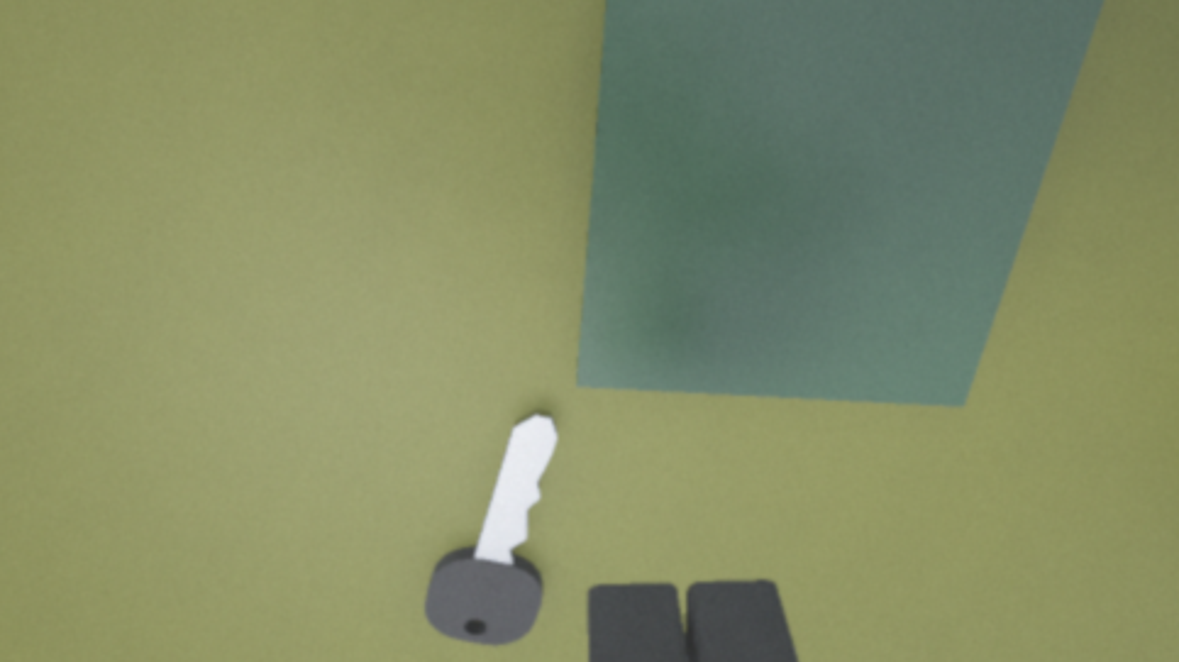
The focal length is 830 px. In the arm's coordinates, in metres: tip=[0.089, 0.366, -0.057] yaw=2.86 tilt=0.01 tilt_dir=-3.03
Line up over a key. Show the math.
Key: pixel (494, 565)
Spot straight below the gripper: (651, 432)
Gap right in the picture ~ -0.026 m
Gap up in the picture ~ -0.024 m
Picture right, in the arm's axes = (cos(yaw), sin(yaw)) = (cos(2.86), sin(2.86)) = (-0.961, 0.278)
Picture up, in the arm's axes = (-sin(yaw), cos(yaw)) = (-0.278, -0.961)
Move = gap right * picture right + gap up * picture up = -0.026 * (-0.961, 0.278) + (-0.024) * (-0.278, -0.961) = (0.032, 0.016) m
New position = tip + move = (0.089, 0.366) + (0.032, 0.016) = (0.121, 0.382) m
Distance to move = sqrt(0.032**2 + 0.016**2) = 0.036 m
Lined up to begin with (within 0.02 m)? 0.036 >= 0.02, so no
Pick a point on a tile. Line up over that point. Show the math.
Tile: pixel (816, 172)
Spot straight below the gripper: (651, 432)
Gap right in the picture ~ 0.020 m
Gap up in the picture ~ 0.041 m
Picture right, in the arm's axes = (cos(yaw), sin(yaw)) = (cos(2.86), sin(2.86)) = (-0.961, 0.278)
Picture up, in the arm's axes = (-sin(yaw), cos(yaw)) = (-0.278, -0.961)
Move = gap right * picture right + gap up * picture up = 0.020 * (-0.961, 0.278) + 0.041 * (-0.278, -0.961) = (-0.031, -0.034) m
New position = tip + move = (0.089, 0.366) + (-0.031, -0.034) = (0.058, 0.332) m
Distance to move = sqrt((-0.031)**2 + (-0.034)**2) = 0.046 m
Lined up to begin with (within 0.02 m)? 0.046 >= 0.02, so no
